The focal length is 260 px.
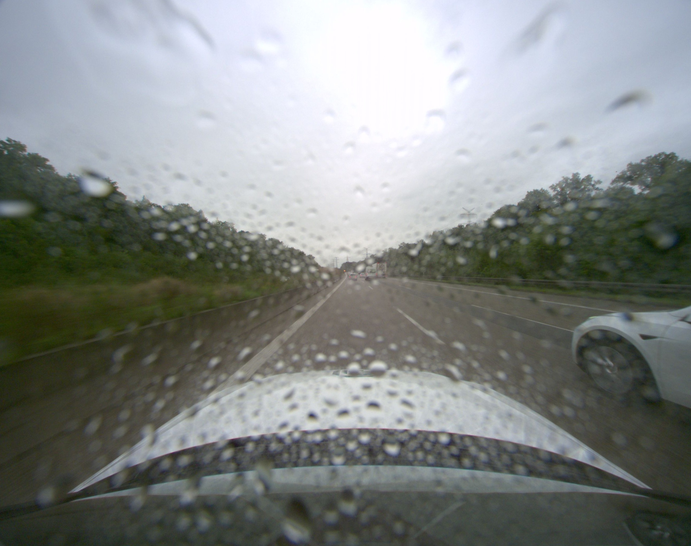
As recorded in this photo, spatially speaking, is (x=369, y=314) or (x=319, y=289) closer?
(x=369, y=314)

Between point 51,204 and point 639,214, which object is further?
point 51,204

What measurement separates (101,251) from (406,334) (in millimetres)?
48602

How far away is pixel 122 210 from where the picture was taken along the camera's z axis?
150 feet

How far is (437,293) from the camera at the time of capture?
17.7 meters

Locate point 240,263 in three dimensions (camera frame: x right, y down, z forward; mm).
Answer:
(-32851, -2476, 76963)

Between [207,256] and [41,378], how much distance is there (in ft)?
248

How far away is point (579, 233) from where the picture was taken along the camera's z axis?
68.2ft

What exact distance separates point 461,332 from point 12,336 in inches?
286

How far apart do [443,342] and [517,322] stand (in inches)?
134

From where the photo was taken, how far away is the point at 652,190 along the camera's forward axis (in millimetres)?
14236

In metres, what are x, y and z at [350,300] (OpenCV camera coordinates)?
(0.01, 1.58, 14.25)

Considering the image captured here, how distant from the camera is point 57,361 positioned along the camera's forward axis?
8.63ft

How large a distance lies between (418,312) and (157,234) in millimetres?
64844

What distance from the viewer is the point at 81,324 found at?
3139 millimetres

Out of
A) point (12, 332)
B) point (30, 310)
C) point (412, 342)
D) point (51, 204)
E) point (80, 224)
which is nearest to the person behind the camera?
point (12, 332)

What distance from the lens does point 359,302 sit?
13.3 m

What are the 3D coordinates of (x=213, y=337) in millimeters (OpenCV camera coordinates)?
(-2787, 1320, 5274)

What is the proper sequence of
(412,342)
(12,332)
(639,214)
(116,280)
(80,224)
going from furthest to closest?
1. (80,224)
2. (639,214)
3. (412,342)
4. (116,280)
5. (12,332)

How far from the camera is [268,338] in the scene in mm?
6164

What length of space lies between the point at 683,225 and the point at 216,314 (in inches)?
851

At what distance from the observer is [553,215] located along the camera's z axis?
22640mm

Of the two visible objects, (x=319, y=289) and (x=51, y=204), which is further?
(x=51, y=204)
